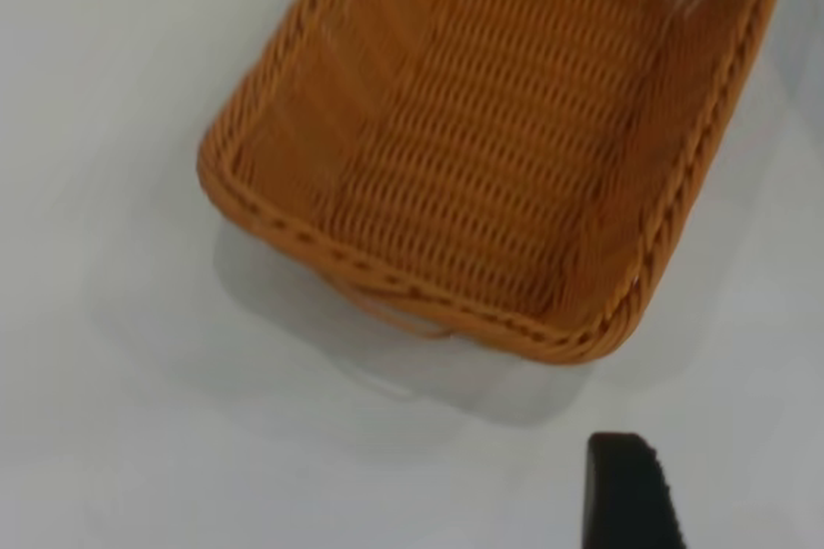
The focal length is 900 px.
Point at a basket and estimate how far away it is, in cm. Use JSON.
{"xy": [474, 127], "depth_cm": 48.3}
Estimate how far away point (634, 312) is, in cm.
35.8
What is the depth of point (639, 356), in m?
0.458
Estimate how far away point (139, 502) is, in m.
0.414
